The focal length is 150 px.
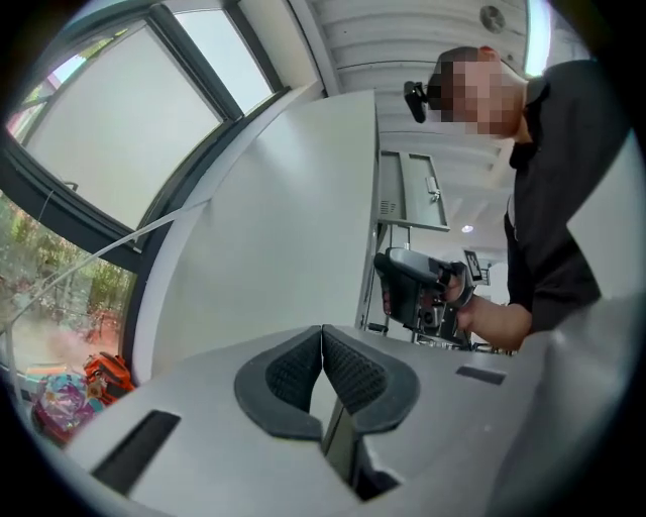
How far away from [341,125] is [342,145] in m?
0.107

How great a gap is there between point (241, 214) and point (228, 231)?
0.131 ft

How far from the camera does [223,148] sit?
56.3 centimetres

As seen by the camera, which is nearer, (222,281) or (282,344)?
(282,344)

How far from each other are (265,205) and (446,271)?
289 mm

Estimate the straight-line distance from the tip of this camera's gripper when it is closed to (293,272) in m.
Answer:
0.085

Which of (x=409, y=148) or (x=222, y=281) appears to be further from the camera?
(x=409, y=148)

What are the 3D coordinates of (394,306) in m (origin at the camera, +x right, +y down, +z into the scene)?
(0.109, 0.077, 0.214)

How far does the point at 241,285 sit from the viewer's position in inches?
7.57

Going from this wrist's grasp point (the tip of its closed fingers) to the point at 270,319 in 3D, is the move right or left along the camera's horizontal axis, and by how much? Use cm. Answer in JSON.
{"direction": "left", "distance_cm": 6.7}

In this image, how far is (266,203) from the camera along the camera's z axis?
24.7 centimetres

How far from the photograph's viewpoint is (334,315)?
141 millimetres

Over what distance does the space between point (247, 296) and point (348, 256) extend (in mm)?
136

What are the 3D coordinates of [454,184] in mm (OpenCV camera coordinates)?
(1585, -861, 1393)

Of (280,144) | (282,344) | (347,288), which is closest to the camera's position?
(282,344)

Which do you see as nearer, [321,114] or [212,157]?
[321,114]

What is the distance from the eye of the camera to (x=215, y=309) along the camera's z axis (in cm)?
19.1

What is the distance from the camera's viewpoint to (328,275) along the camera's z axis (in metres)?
0.160

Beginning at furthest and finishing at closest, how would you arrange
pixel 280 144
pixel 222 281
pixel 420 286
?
pixel 280 144
pixel 222 281
pixel 420 286

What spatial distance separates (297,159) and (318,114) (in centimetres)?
26.3

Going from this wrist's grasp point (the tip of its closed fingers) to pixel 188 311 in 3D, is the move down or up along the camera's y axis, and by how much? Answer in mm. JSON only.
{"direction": "down", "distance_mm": 46}

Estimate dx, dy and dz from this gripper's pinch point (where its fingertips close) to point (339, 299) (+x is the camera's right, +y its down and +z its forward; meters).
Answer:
(0.009, -0.010, 0.036)

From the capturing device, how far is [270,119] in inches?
21.03

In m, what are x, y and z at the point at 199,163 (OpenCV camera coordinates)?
(-0.528, -0.398, 0.487)

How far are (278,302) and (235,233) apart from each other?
0.512 ft

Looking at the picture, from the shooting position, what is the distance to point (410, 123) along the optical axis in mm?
1153

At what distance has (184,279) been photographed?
25.1cm
